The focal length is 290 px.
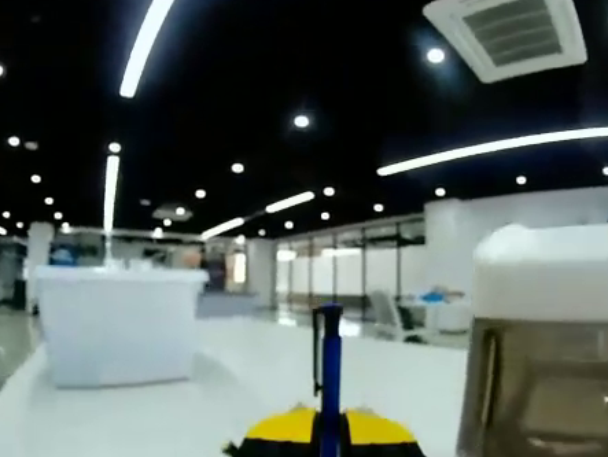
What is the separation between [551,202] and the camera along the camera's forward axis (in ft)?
12.164

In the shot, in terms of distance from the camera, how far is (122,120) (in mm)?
2763

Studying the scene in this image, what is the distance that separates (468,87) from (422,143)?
1251mm

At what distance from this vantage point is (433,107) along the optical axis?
2.678 meters

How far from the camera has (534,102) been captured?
211.6 centimetres

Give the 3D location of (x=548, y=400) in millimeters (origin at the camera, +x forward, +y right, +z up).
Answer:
(58, 81, -54)

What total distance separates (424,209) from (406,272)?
1.303m

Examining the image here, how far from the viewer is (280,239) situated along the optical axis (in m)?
5.872

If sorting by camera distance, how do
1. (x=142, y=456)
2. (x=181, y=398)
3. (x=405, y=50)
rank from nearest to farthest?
1. (x=142, y=456)
2. (x=181, y=398)
3. (x=405, y=50)

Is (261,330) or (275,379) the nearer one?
(275,379)

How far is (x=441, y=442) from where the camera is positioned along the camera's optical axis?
0.889 feet

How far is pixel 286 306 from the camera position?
5584 mm

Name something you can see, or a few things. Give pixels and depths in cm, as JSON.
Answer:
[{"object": "blue pen", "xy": [330, 409], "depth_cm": 9.9}]

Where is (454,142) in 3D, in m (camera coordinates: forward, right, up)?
(3.271, 1.881, 1.185)

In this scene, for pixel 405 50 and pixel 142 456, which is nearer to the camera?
pixel 142 456

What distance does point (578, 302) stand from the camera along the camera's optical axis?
2.27 inches

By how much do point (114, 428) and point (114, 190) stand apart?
5.371 meters

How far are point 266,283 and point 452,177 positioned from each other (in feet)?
13.017
